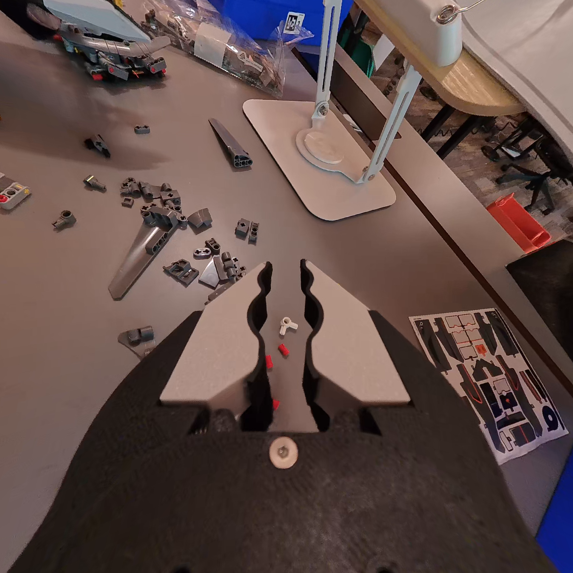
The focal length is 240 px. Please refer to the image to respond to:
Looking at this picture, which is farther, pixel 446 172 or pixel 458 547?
pixel 446 172

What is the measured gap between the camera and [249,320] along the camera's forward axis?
8.9cm

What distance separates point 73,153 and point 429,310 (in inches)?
15.91

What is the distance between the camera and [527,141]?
312.9cm

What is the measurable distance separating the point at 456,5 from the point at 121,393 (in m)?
0.268

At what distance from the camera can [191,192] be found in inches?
9.80

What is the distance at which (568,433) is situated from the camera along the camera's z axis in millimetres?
271

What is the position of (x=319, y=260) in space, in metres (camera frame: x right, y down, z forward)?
(0.036, -0.028, 0.265)

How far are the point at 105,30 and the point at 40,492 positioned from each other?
314 mm

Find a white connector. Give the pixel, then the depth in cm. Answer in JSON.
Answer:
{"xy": [287, 325], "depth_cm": 21.2}

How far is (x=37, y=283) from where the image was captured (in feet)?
0.562

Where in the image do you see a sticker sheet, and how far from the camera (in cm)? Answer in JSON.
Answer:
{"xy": [490, 378], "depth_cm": 26.7}

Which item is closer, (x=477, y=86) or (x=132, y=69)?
(x=477, y=86)

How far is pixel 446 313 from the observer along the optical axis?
293 millimetres

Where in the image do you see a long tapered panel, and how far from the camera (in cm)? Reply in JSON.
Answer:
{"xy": [139, 257], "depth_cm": 20.1}

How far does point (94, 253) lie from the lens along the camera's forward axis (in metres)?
0.192

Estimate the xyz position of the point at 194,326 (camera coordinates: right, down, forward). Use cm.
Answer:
(-3.3, 1.4, 8.6)

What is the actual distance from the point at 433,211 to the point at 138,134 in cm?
41.8

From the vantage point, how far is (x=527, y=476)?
23.1 centimetres

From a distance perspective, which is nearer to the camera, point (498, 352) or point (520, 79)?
point (520, 79)
